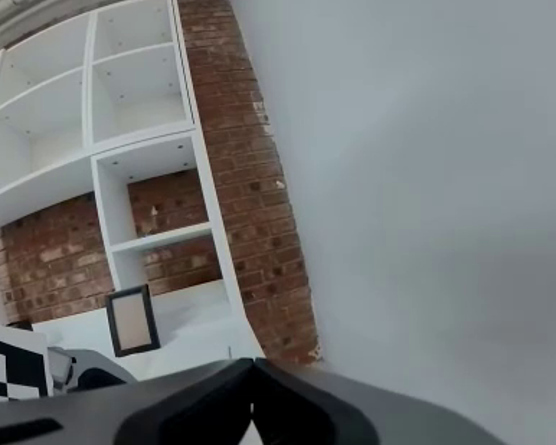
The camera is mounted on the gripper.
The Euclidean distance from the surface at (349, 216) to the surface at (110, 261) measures 0.602 m.
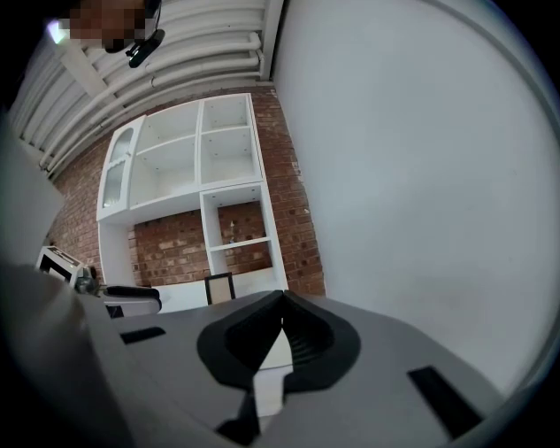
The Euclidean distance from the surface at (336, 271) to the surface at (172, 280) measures 1.034 m.
